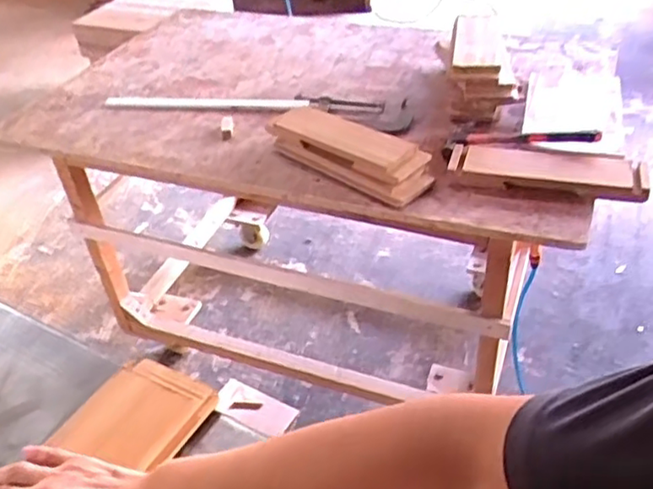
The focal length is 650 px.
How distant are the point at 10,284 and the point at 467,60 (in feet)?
5.997

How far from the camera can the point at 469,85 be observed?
119.7 cm

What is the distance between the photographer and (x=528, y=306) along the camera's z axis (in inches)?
74.76

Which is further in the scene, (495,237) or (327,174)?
(327,174)

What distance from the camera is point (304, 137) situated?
1.211 meters

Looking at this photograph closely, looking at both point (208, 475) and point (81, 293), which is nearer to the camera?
point (208, 475)

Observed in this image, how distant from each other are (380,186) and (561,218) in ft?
0.969

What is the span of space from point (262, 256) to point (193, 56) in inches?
31.94

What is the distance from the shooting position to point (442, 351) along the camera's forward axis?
186.9 cm

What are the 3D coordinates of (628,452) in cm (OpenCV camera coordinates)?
(14.1, 9.7, 30.3)

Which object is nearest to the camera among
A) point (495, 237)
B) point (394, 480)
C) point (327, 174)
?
point (394, 480)

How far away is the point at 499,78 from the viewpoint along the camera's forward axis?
121.6cm

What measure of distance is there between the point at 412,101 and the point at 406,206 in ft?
1.234

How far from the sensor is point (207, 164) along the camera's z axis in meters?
1.268

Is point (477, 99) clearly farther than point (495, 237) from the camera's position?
Yes

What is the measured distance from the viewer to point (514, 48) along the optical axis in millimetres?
1521

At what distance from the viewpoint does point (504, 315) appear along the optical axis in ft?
3.877

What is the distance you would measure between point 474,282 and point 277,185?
93.5 cm

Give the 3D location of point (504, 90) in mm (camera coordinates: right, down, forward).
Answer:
(340, -293, 1232)

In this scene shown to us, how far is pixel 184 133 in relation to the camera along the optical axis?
138.2 cm

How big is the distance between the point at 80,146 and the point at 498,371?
102.2cm

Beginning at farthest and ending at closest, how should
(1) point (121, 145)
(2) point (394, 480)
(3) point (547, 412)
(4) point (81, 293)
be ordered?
(4) point (81, 293)
(1) point (121, 145)
(2) point (394, 480)
(3) point (547, 412)

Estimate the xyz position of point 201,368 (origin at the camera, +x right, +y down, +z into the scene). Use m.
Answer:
(-0.369, 0.366, 1.905)
